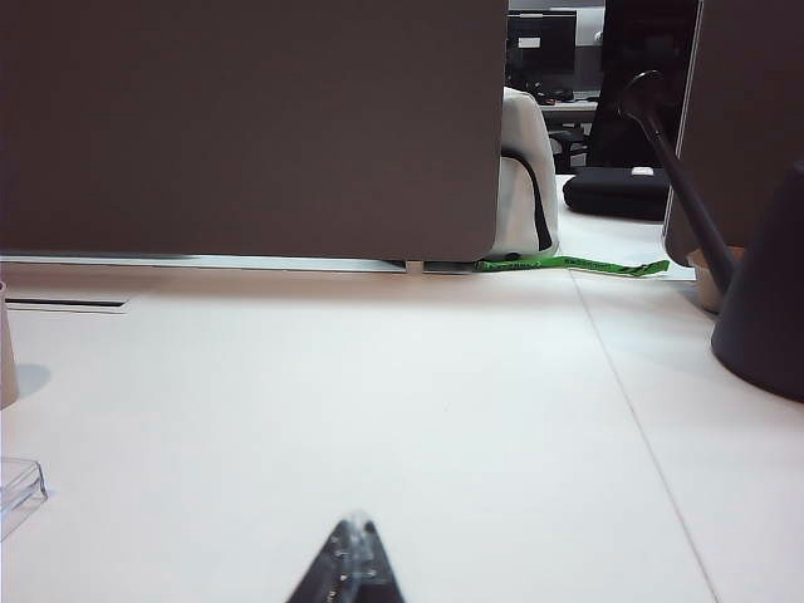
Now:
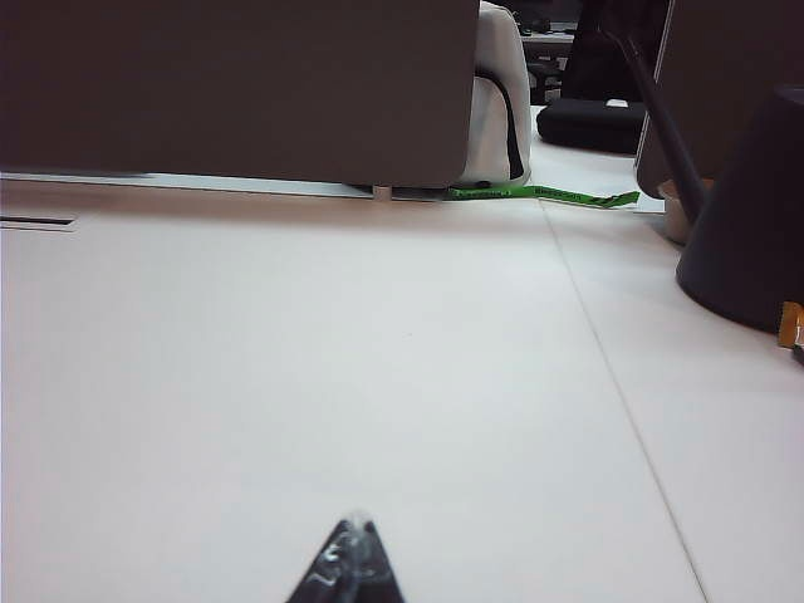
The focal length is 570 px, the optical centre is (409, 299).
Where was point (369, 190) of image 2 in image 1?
[402, 265]
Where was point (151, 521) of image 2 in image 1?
out of view
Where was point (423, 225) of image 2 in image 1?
[455, 298]
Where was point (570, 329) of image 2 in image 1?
[605, 403]
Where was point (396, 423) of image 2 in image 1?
[432, 504]
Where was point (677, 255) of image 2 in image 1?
[711, 325]
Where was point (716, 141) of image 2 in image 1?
[743, 210]
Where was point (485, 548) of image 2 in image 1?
out of view
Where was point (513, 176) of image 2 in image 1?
[542, 247]
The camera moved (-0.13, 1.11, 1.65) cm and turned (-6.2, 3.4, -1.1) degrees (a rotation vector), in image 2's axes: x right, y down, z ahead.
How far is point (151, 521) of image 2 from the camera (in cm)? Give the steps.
In image 1: out of view, so can't triangulate
Depth ≈ 27.8 cm
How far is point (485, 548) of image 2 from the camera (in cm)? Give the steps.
In image 1: out of view, so can't triangulate
Depth ≈ 27.1 cm
